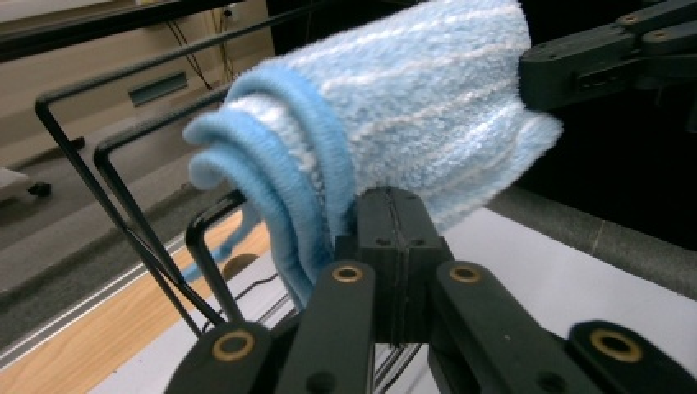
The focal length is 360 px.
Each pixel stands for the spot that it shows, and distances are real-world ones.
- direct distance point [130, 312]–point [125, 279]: 35 inches
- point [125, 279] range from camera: 44 inches
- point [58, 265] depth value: 46 inches
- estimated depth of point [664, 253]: 44 inches
